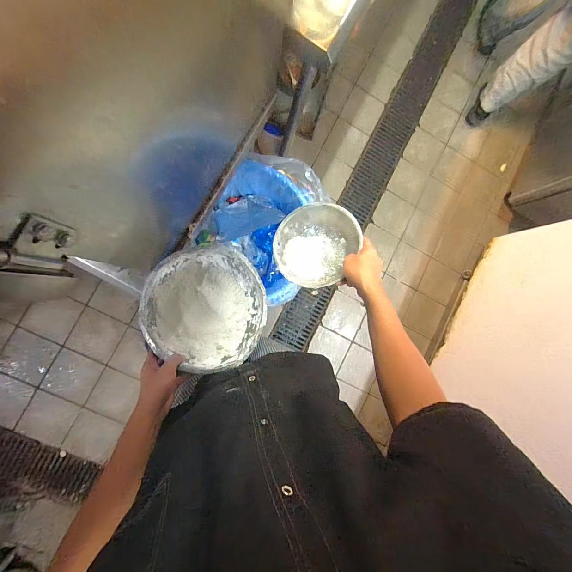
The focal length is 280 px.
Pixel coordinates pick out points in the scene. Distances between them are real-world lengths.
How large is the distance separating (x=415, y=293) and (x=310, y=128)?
1038 mm

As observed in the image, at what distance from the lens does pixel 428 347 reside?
5.021 ft

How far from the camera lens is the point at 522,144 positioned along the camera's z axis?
65.22 inches

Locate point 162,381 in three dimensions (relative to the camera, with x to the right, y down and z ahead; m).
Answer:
(-0.226, 0.174, 0.512)

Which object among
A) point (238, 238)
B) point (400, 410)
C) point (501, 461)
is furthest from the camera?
point (238, 238)

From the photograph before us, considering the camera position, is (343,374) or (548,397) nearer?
(548,397)

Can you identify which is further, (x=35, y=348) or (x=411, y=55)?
(x=411, y=55)

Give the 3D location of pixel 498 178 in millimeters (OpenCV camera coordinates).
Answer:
(1189, -602, 1569)

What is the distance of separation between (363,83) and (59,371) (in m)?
2.115

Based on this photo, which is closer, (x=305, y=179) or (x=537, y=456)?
(x=305, y=179)

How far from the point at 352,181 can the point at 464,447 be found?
1.403 meters

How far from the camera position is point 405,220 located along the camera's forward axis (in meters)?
1.564

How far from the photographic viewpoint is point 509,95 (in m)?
1.483

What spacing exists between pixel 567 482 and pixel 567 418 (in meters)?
0.285

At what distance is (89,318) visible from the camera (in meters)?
1.325

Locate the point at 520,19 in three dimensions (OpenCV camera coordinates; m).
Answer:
(1.151, -1.305, 1.372)

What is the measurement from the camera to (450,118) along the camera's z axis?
161.2 cm

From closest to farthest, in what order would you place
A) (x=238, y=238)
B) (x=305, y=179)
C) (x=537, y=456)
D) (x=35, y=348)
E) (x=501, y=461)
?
(x=501, y=461), (x=305, y=179), (x=238, y=238), (x=537, y=456), (x=35, y=348)

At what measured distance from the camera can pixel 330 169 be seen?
4.923 ft

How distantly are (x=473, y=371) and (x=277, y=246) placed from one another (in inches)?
49.32

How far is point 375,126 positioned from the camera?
1542 mm

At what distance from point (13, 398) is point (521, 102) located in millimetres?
2976

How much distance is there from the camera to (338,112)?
144.2 cm
